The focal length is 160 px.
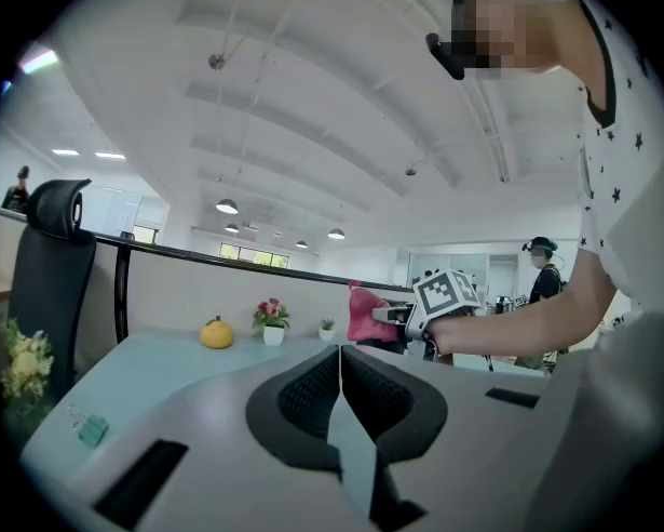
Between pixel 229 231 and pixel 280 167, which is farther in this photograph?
pixel 229 231

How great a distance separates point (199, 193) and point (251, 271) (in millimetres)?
6051

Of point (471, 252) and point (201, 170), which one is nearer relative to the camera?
point (201, 170)

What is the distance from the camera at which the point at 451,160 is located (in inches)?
97.71

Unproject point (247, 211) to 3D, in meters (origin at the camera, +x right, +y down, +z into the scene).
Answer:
(-3.019, -1.953, 5.349)

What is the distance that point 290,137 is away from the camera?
2.866 m

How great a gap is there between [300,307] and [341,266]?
524.2cm

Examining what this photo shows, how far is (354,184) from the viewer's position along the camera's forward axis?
4265 millimetres

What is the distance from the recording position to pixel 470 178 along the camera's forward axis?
8.895 ft

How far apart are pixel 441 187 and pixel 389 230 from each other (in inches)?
74.08

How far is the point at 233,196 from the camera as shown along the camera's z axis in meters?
4.700

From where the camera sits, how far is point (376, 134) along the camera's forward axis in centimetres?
252.5

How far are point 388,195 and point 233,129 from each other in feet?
13.923

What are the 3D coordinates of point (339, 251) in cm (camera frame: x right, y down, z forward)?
(28.3, -55.0, 609.3)

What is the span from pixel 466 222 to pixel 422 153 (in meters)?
1.897

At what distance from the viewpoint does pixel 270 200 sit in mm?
4926

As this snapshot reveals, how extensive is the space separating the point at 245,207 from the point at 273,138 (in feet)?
9.935

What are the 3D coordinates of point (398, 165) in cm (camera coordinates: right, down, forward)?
(152.4, -230.5, 324.6)

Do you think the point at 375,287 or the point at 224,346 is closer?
the point at 224,346

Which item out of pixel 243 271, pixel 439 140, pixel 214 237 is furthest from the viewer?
pixel 214 237

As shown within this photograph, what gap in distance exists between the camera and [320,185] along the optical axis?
4.409 metres

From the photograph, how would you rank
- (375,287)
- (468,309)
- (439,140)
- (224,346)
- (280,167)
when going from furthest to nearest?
(280,167), (439,140), (375,287), (224,346), (468,309)

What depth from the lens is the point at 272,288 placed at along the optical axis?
1.870ft
